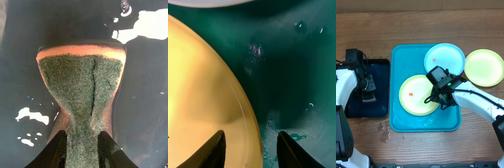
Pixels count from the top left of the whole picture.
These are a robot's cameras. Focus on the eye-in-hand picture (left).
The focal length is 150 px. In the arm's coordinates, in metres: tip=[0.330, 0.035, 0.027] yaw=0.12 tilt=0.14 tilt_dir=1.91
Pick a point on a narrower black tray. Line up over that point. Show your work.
Narrower black tray: at (166, 84)
Where the gripper would land: (81, 137)
Gap right in the image ≈ 0.061 m
Gap up in the image ≈ 0.029 m
Image right, in the arm's axes = (cos(yaw), sin(yaw)) = (cos(0.12), sin(0.12)) = (0.993, 0.120)
Image up, in the arm's axes = (-sin(yaw), cos(yaw)) = (-0.120, 0.993)
Move = gap right × image right + gap up × image up = 0.061 × (0.993, 0.120) + 0.029 × (-0.120, 0.993) = (0.057, 0.036) m
Goal = tip + move = (0.330, 0.035) + (0.057, 0.036) = (0.387, 0.071) m
Length of the move = √(0.057² + 0.036²) = 0.067 m
Lined up to begin with (within 0.02 m)? 0.067 ≥ 0.02, so no
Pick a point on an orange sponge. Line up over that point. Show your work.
Orange sponge: at (82, 80)
Where the gripper would land: (81, 137)
Gap right in the image ≈ 0.001 m
Gap up in the image ≈ 0.038 m
Image right, in the arm's axes = (cos(yaw), sin(yaw)) = (cos(0.12), sin(0.12)) = (0.993, 0.120)
Image up, in the arm's axes = (-sin(yaw), cos(yaw)) = (-0.120, 0.993)
Move = gap right × image right + gap up × image up = 0.001 × (0.993, 0.120) + 0.038 × (-0.120, 0.993) = (-0.004, 0.038) m
Goal = tip + move = (0.330, 0.035) + (-0.004, 0.038) = (0.326, 0.073) m
Length of the move = √((-0.004)² + 0.038²) = 0.038 m
Lined up to begin with (within 0.02 m)? 0.038 ≥ 0.02, so no
